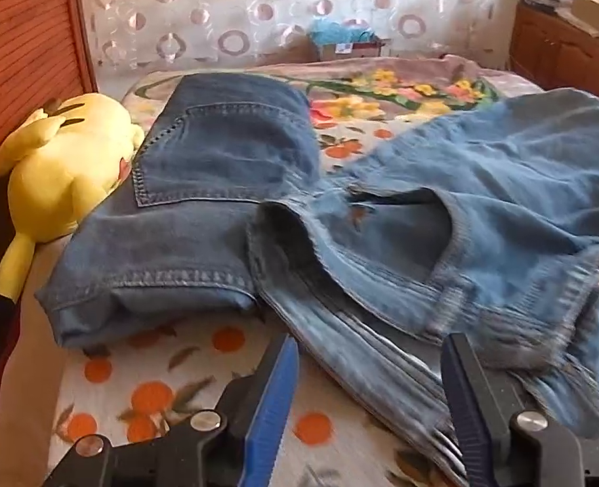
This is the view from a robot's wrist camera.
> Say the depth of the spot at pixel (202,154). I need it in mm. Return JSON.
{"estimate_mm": 322}
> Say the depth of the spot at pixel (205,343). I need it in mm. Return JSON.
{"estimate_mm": 241}
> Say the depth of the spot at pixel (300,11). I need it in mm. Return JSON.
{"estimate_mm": 1775}
